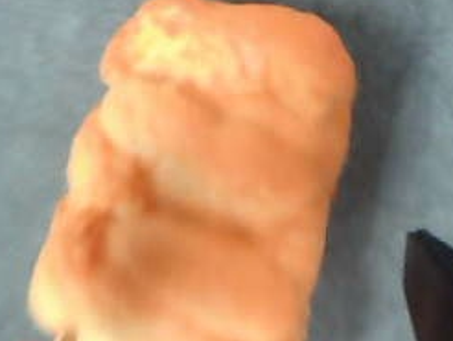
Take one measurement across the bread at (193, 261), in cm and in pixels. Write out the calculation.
Actual size ≈ 5.5 cm
Endpoints: (50, 233), (314, 286)
Apparent size = √((314 − 50)² + (286 − 233)²) = 269 px
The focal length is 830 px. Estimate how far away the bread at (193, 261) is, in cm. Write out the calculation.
Depth = focal length × actual size ÷ apparent size = 830 × 5.5 ÷ 269 = 17.0 cm
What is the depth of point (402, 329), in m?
0.182
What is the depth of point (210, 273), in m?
0.159
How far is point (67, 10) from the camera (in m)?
0.223
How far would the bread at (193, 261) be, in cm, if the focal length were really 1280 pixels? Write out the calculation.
Depth = focal length × actual size ÷ apparent size = 1280 × 5.5 ÷ 269 = 26.2 cm
